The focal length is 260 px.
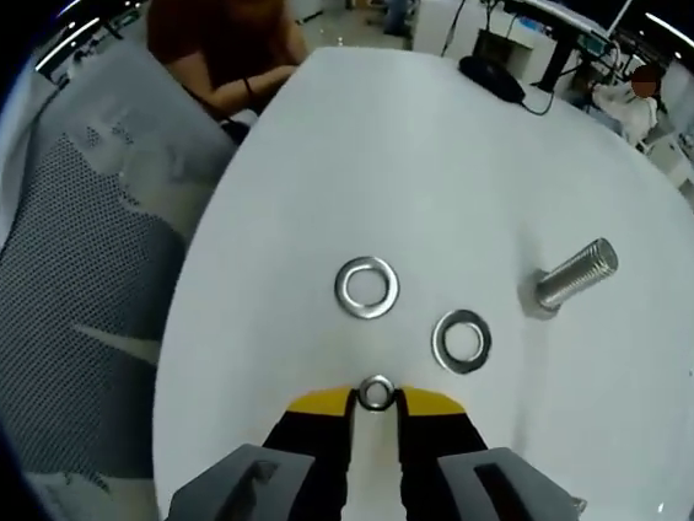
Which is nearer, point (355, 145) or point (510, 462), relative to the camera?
point (510, 462)

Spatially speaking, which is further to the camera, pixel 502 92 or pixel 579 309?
pixel 502 92

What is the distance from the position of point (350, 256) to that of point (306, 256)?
0.026m

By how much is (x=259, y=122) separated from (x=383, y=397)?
0.254 meters

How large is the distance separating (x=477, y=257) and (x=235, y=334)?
15.4cm

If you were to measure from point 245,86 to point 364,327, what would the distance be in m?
0.526

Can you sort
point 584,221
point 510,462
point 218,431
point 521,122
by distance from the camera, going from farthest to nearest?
point 521,122
point 584,221
point 218,431
point 510,462

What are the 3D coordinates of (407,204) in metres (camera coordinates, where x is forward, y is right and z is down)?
(0.170, 0.040, -0.038)

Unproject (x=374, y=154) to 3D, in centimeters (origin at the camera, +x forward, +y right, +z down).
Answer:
(19.3, 2.0, -8.4)

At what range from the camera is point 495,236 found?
0.157 metres

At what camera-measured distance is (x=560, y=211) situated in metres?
0.168

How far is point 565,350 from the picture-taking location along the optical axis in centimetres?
11.9

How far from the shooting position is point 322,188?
178mm

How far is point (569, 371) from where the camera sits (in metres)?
0.112

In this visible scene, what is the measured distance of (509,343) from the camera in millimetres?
126

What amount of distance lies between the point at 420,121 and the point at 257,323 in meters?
0.219

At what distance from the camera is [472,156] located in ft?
0.632

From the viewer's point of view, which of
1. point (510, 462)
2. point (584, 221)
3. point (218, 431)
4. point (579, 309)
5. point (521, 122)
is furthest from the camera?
point (521, 122)

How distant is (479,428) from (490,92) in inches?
14.63

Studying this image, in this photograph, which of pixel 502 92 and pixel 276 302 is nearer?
pixel 276 302

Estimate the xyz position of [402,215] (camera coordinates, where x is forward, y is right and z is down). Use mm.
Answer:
(166, 36, -29)

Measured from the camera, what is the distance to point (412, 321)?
13.5 cm

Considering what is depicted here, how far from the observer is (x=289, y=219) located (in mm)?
168
